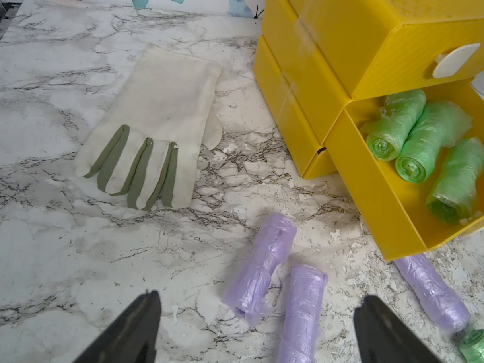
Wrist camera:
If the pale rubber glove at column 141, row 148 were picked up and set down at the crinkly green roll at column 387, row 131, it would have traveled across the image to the right.
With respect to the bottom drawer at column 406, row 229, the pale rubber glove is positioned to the left in the frame.
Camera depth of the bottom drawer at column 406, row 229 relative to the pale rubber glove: closer.
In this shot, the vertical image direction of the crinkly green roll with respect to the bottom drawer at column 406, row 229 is up.
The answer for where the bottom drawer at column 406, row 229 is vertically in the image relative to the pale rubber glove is down.
